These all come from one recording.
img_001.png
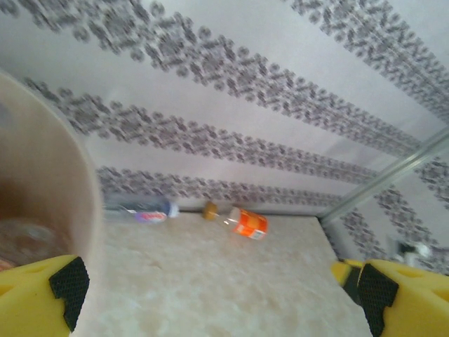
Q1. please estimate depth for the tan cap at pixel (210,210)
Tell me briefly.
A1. About 61.9 cm.

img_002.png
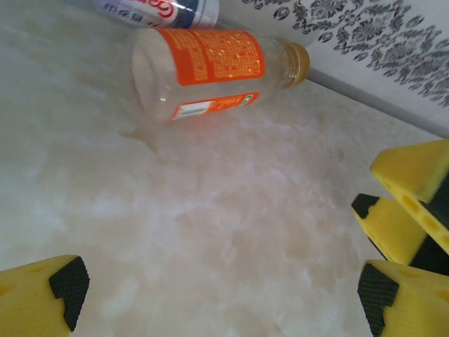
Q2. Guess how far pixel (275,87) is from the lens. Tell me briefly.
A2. Estimated at 23.0 cm.

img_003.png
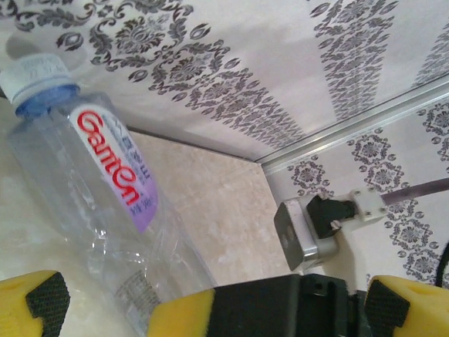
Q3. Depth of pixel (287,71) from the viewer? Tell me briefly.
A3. Roughly 31.7 cm.

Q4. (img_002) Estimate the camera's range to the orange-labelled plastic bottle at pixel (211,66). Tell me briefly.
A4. The camera is 17.5 cm from the orange-labelled plastic bottle at pixel (211,66).

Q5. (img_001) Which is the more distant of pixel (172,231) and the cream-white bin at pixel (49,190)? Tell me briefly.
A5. Pixel (172,231), by depth.

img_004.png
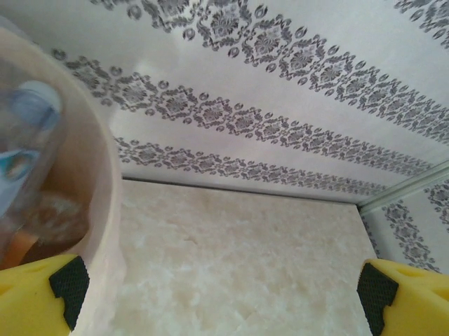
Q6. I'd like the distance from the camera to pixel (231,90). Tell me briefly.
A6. It's 38.8 cm away.

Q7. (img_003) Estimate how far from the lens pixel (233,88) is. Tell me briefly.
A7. Around 30.7 cm.

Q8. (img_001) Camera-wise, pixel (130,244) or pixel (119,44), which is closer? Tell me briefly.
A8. Pixel (119,44) is closer.

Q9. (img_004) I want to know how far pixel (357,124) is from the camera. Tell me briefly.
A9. That's 51.6 cm.

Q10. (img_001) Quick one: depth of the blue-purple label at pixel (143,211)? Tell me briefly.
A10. The camera is 51.2 cm from the blue-purple label at pixel (143,211).

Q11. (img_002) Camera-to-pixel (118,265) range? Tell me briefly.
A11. 17.0 cm from the camera.

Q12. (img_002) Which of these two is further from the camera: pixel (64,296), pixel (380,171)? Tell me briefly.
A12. I'd go with pixel (380,171).

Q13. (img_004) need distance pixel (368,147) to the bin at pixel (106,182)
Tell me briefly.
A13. I get 57.8 cm.

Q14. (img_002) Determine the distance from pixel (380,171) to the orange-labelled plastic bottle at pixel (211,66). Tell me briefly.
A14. approx 11.5 cm

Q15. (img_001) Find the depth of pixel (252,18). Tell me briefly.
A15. Depth: 32.1 cm.

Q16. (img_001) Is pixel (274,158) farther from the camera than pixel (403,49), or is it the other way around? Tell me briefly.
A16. Pixel (274,158) is further.

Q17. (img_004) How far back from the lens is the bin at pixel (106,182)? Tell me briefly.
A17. Somewhere near 18.8 cm.

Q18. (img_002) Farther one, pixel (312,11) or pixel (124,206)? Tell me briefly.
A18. The farther one is pixel (312,11).

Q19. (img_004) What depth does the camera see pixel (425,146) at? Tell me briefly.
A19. I'd estimate 63.9 cm.

